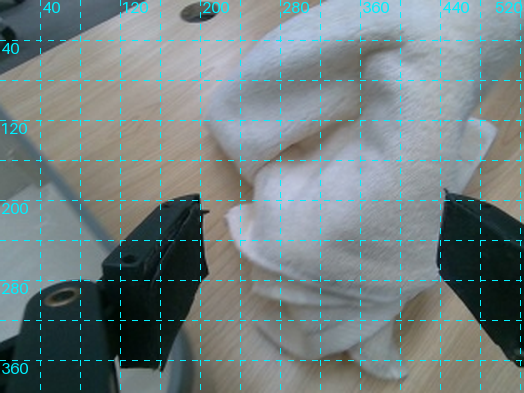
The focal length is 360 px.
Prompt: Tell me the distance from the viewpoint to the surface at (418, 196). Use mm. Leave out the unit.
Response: 167

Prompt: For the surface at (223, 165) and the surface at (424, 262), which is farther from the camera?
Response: surface at (223, 165)

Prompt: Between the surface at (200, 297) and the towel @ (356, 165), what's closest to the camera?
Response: towel @ (356, 165)

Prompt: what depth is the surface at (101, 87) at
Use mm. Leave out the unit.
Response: 389

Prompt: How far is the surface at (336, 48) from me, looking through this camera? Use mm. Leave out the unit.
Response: 180

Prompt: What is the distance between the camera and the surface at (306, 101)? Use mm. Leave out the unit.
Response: 205

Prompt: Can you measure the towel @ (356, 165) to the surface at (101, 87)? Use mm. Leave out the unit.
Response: 317

